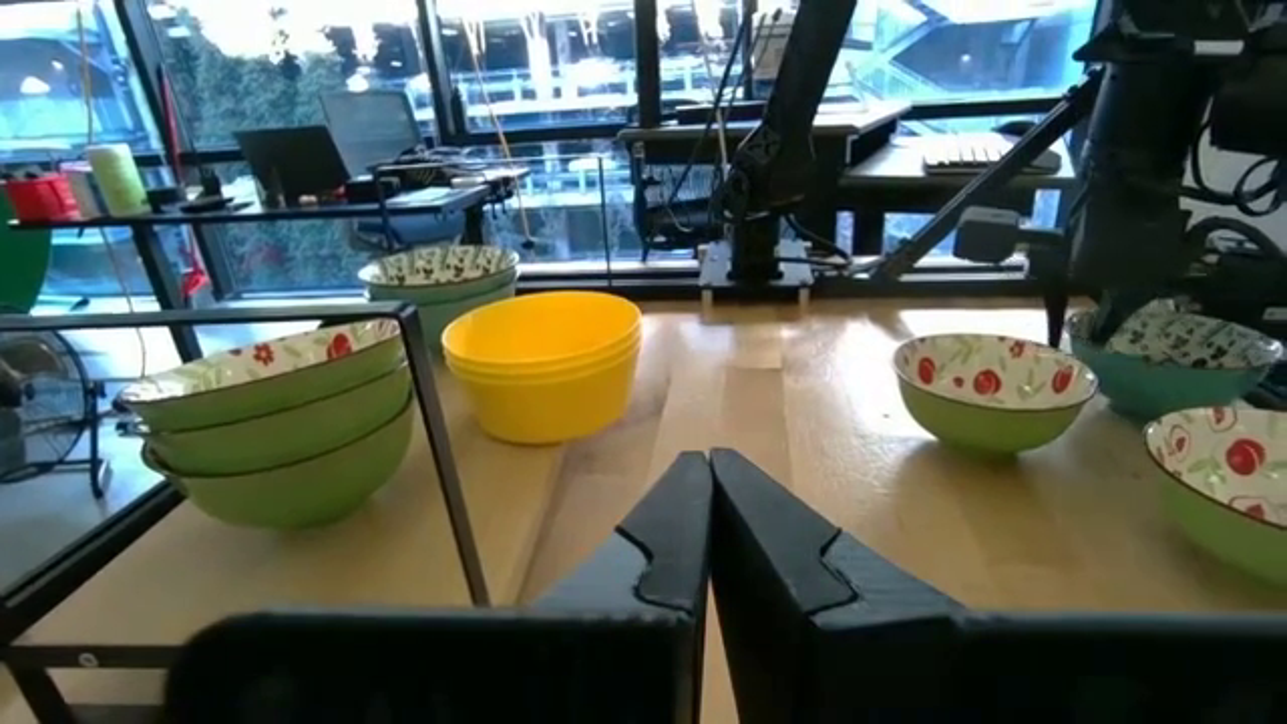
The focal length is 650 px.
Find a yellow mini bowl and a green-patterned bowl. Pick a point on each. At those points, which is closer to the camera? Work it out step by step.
Yellow mini bowl: at (533, 411), depth ≈ 36.1 cm
Green-patterned bowl: at (292, 495), depth ≈ 27.6 cm
Compare the depths: 27.6 < 36.1
Closer: green-patterned bowl
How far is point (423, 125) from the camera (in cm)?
315.0
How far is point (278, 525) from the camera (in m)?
0.29
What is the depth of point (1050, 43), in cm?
269.2
